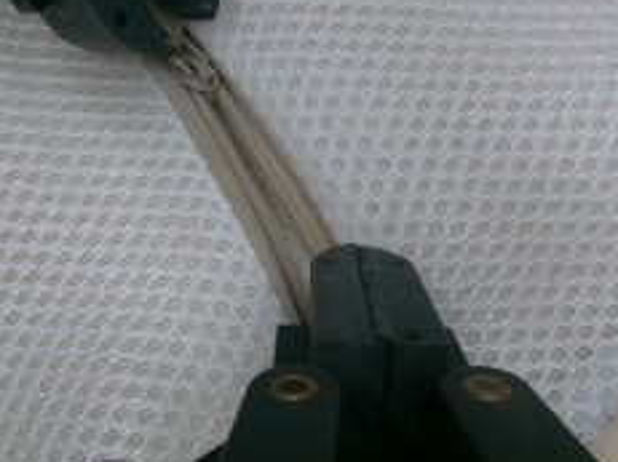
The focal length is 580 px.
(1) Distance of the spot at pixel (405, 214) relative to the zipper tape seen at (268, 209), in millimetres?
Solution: 27
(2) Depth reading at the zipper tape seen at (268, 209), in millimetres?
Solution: 117
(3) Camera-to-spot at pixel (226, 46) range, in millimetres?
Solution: 126
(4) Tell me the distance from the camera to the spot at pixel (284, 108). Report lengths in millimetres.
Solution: 122
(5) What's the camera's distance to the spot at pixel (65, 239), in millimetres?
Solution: 117
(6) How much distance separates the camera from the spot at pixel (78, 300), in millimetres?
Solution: 114
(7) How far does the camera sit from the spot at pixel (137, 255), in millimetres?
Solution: 116
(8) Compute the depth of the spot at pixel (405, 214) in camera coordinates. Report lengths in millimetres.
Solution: 117
